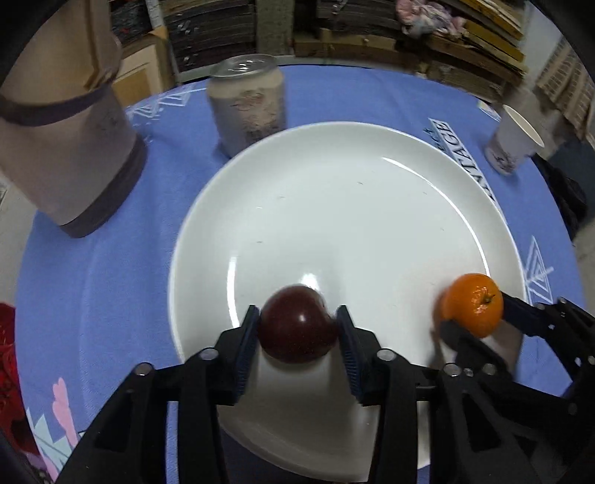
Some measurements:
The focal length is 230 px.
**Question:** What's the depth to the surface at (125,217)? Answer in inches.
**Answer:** Around 7.0 in

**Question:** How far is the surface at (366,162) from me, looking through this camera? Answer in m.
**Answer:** Around 0.179 m

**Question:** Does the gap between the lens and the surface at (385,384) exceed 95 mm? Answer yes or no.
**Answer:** No

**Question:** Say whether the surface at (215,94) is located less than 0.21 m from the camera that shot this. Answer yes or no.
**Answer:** Yes

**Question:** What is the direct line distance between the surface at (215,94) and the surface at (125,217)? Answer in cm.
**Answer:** Around 14.5 cm

